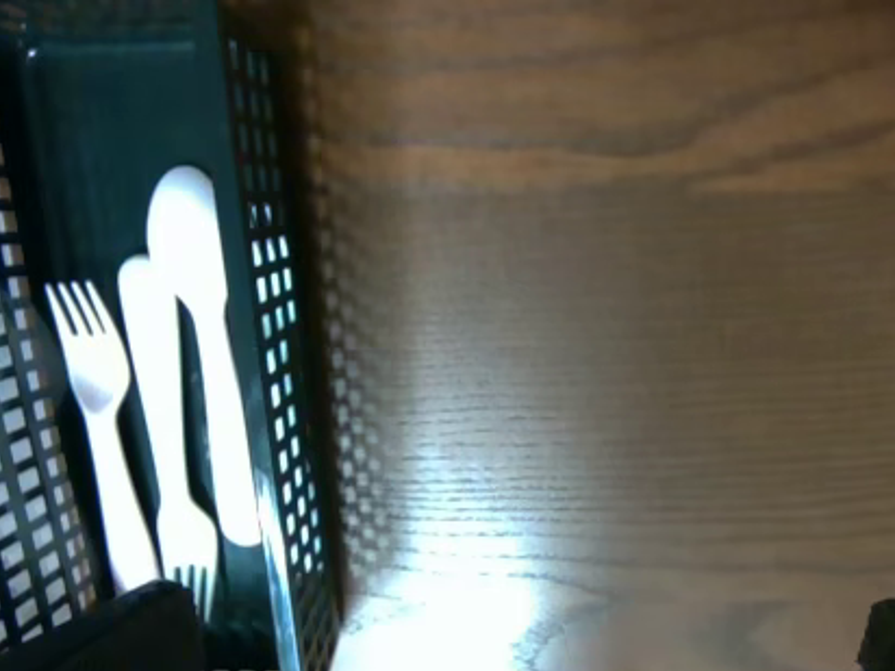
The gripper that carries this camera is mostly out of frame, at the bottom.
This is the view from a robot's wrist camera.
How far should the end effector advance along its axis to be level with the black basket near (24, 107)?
213 mm.
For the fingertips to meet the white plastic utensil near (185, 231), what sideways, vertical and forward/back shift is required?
Left 133 mm, then up 13 mm, then forward 201 mm.
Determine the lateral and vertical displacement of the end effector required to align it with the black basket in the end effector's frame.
Left 191 mm, then up 58 mm.
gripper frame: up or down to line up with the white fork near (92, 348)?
Down.
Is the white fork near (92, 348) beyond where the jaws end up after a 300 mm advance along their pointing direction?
Nope.
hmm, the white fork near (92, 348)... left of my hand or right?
Left.
